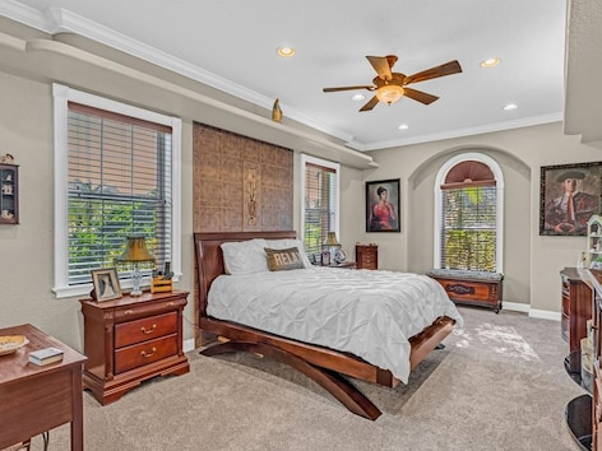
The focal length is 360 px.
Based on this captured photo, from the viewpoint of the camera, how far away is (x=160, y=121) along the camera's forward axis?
3577mm

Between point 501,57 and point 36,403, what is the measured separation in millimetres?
4153

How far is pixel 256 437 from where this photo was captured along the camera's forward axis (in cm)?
225

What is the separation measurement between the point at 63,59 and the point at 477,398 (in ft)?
12.6

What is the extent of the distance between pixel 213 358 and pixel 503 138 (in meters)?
5.01

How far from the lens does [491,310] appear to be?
549cm

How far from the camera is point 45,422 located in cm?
153

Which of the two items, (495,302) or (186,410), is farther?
(495,302)

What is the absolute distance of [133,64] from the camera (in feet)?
10.6

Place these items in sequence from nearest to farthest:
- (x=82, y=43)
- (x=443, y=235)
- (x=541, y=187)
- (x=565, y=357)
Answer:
(x=82, y=43) → (x=565, y=357) → (x=541, y=187) → (x=443, y=235)

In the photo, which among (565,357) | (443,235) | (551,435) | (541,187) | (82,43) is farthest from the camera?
(443,235)

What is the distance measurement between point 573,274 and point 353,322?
8.34 feet

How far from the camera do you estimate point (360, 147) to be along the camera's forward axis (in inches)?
263

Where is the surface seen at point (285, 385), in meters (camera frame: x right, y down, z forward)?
(-0.13, 1.30, 2.95)

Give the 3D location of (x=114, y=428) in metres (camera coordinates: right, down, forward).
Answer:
(-1.20, 1.31, 2.35)

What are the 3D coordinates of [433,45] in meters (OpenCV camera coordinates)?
(1.14, -1.55, 3.11)

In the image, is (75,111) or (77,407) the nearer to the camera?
(77,407)

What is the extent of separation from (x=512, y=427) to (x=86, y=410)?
9.49 ft

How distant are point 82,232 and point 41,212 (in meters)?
0.35

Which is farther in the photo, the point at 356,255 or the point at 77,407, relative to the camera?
the point at 356,255

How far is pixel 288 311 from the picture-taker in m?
3.05

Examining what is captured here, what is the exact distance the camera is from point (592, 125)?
152 inches

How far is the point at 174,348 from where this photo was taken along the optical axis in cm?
315
